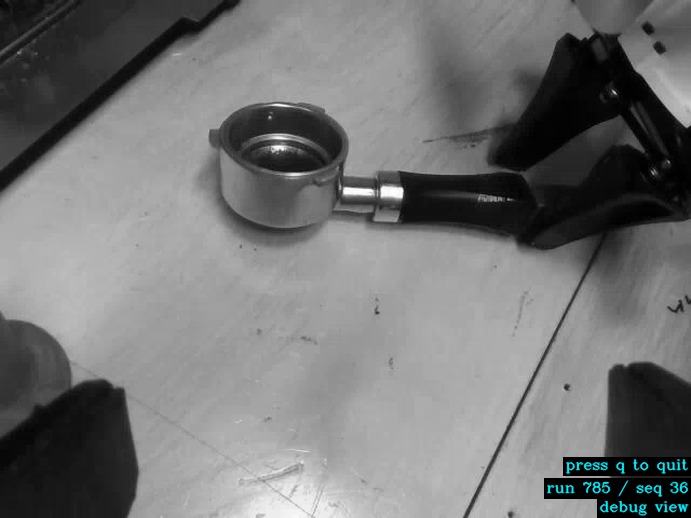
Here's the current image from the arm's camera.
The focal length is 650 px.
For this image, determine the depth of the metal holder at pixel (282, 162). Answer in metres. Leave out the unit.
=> 0.314
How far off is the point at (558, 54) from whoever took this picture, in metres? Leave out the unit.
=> 0.328
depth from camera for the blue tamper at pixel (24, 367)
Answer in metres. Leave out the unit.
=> 0.243
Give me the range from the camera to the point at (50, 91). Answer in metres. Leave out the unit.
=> 0.286
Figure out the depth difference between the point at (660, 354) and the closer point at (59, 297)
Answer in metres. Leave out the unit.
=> 0.056
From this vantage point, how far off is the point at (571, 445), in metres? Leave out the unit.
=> 0.309
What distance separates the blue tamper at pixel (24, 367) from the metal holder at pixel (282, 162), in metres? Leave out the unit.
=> 0.143
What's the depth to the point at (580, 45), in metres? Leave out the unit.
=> 0.320
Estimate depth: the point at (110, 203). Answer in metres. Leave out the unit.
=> 0.313
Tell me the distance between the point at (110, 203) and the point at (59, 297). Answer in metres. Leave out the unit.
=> 0.052
